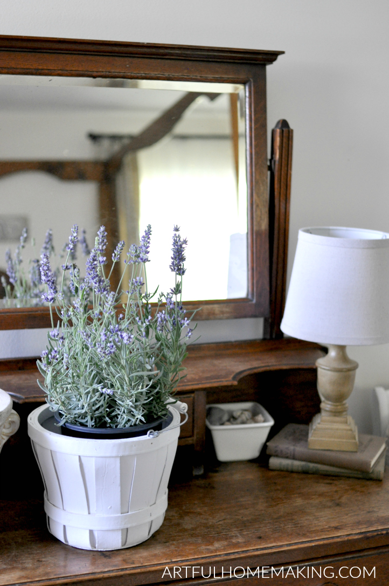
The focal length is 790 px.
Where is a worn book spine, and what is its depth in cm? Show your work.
Location: (319, 456)
Endpoints: (268, 448), (370, 466)
Span in the image = sqrt((370 - 268)^2 + (466 - 448)^2) = 104 px
Physical span ≈ 19.5 cm
Depth = focal length * physical span / span in the image = 790 * 19.5 / 104 = 148.1 cm
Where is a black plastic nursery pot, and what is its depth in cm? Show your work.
Location: (112, 430)
Endpoints: (61, 431), (171, 422)
Span in the image = sqrt((171 - 61)^2 + (431 - 422)^2) = 110 px
Physical span ≈ 17.1 cm
Depth = focal length * physical span / span in the image = 790 * 17.1 / 110 = 122.8 cm
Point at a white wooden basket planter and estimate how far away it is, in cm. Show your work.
Location: (103, 483)
Endpoints: (41, 472), (166, 491)
Span in the image = sqrt((166 - 41)^2 + (491 - 472)^2) = 126 px
Physical span ≈ 19.6 cm
Depth = focal length * physical span / span in the image = 790 * 19.6 / 126 = 122.9 cm
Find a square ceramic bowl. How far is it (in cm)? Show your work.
Location: (240, 433)
Endpoints: (216, 455), (266, 411)
Span in the image = sqrt((266 - 216)^2 + (455 - 411)^2) = 67 px
Physical span ≈ 12.9 cm
Depth = focal length * physical span / span in the image = 790 * 12.9 / 67 = 152.1 cm
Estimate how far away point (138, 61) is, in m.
1.49
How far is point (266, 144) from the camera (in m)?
1.58
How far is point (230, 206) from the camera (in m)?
1.59
